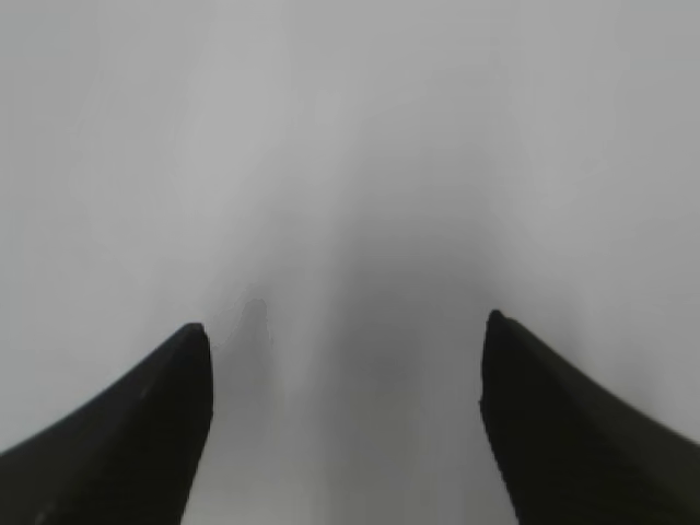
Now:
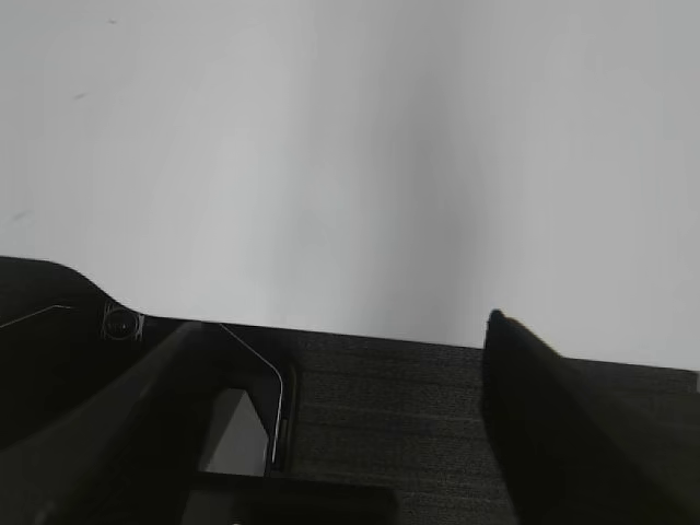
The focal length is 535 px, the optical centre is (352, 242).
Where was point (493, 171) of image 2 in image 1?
out of view
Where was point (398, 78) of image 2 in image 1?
out of view
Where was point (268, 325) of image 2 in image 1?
out of view
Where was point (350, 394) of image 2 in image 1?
out of view
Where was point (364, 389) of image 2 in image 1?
out of view
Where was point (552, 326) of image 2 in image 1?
out of view
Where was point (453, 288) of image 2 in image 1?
out of view
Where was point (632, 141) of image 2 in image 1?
out of view
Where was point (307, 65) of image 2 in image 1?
out of view
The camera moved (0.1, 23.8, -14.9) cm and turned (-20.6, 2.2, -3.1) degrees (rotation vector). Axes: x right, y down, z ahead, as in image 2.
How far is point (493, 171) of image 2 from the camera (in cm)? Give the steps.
Match in image 1: out of view, so can't triangulate
Estimated depth: about 31.1 cm
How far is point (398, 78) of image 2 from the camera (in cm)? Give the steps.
Match in image 1: out of view, so can't triangulate
Estimated depth: about 30.9 cm
